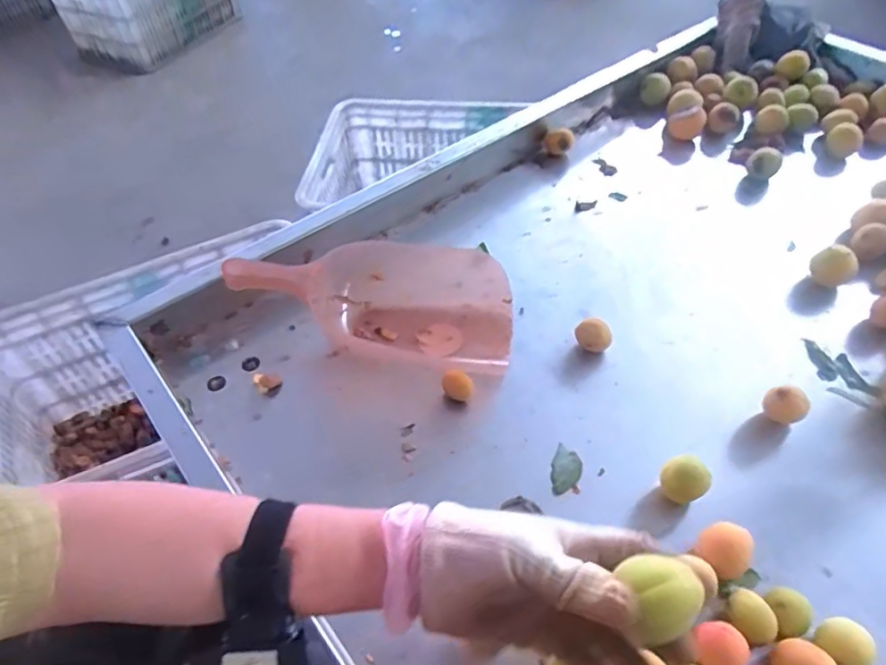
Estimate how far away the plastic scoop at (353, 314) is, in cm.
60.6
